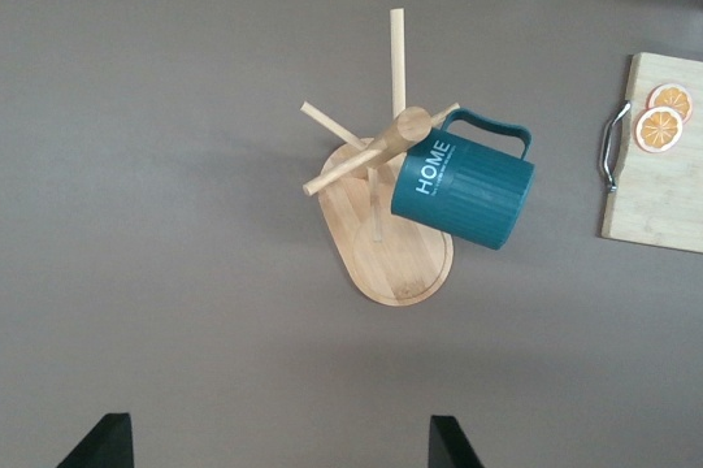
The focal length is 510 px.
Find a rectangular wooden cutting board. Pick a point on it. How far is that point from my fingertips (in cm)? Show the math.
Where the fingertips would meet: pixel (280, 445), depth ≈ 16.4 cm
Rectangular wooden cutting board: pixel (662, 204), depth ≈ 64.6 cm
Ahead = object depth - fingertip depth = 64.6 - 16.4 = 48.2 cm
Right of the fingertips ≈ 46.3 cm
Down from the fingertips ≈ -12.7 cm
Total distance = √(ahead² + right² + down²) = √(48.2² + 46.3² + (-12.7)²) = 68.0 cm
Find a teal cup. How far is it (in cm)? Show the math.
Location: (461, 187)
Opposite edges: (406, 152), (525, 194)
Apparent size = √((525 - 406)² + (194 - 152)²) = 126 px
Actual size ≈ 9.6 cm
Distance from the camera = focal length × actual size / apparent size = 510 × 9.6 / 126 = 38.9 cm
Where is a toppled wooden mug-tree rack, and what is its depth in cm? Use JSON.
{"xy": [395, 259], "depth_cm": 63.7}
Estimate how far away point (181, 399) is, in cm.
64.4
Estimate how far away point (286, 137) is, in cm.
63.2
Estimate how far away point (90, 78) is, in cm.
61.4
